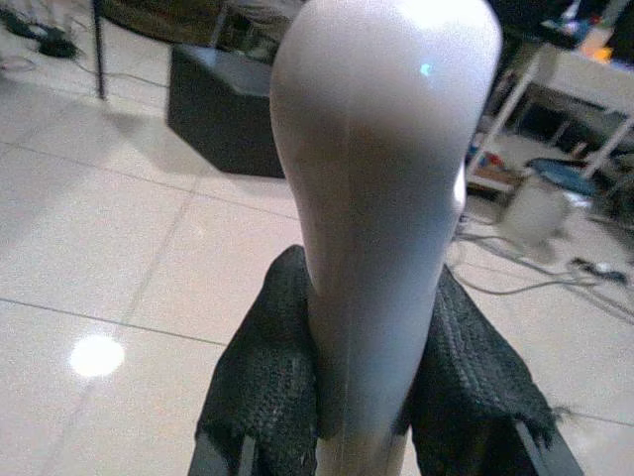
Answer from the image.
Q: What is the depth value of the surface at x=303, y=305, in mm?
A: ~67 mm
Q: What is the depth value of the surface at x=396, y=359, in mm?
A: ~61 mm
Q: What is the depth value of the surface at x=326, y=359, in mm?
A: ~63 mm
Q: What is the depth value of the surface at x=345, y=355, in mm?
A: ~60 mm
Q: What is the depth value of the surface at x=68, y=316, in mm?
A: ~785 mm
